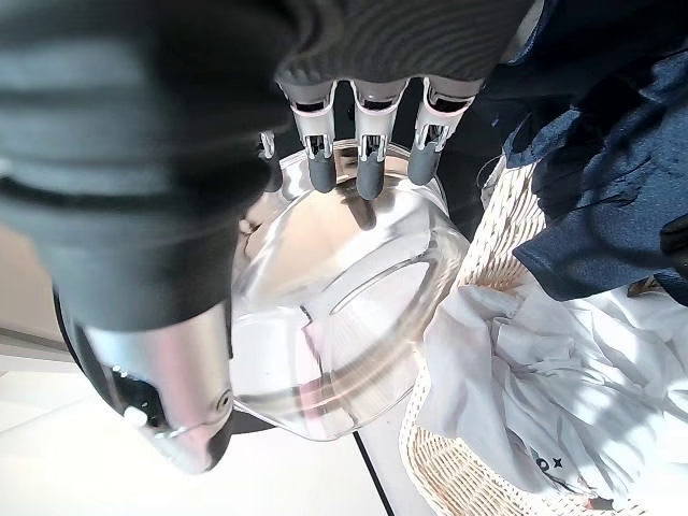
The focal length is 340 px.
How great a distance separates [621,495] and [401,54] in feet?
0.992

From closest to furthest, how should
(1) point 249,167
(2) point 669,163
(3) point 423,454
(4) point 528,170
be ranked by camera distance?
(1) point 249,167 < (2) point 669,163 < (4) point 528,170 < (3) point 423,454

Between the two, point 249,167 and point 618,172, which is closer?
point 249,167

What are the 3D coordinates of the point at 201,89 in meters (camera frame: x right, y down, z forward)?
(-0.017, -0.025, 0.047)

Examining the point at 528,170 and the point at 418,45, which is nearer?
the point at 418,45

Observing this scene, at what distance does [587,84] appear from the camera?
0.149 meters

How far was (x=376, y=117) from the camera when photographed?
0.131m

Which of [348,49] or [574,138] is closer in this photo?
[348,49]

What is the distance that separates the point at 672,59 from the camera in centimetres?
12.0

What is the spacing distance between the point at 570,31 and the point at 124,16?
184mm

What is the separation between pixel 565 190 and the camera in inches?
6.51

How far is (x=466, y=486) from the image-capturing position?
0.369 meters

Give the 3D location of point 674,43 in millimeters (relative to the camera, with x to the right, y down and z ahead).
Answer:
(131, -87, 124)

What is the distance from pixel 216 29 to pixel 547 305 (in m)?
0.260

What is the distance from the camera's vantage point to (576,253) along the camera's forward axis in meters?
0.165

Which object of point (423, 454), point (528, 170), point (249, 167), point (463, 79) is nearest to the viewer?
point (249, 167)

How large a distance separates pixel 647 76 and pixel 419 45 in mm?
122

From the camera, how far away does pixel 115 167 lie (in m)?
0.047

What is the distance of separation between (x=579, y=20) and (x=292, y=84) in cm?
13.7

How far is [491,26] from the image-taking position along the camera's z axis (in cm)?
6.8

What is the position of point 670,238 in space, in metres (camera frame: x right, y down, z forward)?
(0.138, -0.015, 0.136)

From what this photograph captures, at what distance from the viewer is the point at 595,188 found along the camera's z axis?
0.153 meters

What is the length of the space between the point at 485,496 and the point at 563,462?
0.182 metres
